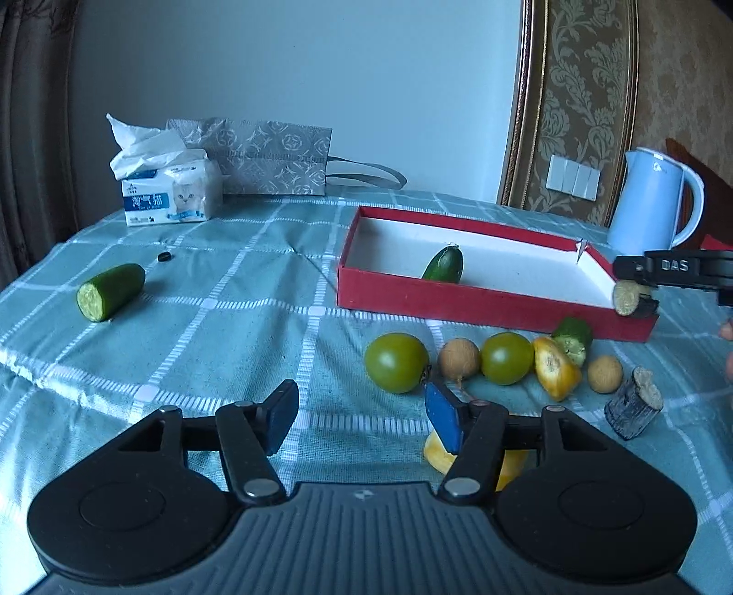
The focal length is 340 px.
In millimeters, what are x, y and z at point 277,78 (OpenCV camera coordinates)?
(-202, -543, 674)

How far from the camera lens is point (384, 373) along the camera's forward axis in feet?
0.59

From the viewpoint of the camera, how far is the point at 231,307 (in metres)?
0.25

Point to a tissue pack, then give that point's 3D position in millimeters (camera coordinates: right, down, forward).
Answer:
(170, 192), at (-251, -147, 381)

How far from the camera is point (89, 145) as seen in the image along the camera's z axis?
0.69 metres

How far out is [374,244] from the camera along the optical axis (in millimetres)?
386

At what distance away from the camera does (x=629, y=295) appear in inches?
8.35

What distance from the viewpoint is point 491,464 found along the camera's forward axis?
0.219 ft

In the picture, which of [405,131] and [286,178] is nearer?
[286,178]

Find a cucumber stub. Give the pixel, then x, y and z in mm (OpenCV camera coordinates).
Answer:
(571, 340), at (148, 25, 209)

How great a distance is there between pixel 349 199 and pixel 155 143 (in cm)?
31.2

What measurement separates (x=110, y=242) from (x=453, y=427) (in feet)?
1.42

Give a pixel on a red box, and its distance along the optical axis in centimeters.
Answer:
[458,305], 25.1 centimeters

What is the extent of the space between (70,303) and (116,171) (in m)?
0.25

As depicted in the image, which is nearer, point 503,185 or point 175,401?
point 175,401

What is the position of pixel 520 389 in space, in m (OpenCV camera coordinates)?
(0.101, 0.054, 0.198)

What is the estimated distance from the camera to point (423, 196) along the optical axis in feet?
2.09

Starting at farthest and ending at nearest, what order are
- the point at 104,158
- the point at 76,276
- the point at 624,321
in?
the point at 104,158 → the point at 76,276 → the point at 624,321

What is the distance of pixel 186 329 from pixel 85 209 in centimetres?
98.9

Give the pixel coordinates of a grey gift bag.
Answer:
(266, 156)

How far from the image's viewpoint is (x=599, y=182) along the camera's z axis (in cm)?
73.3
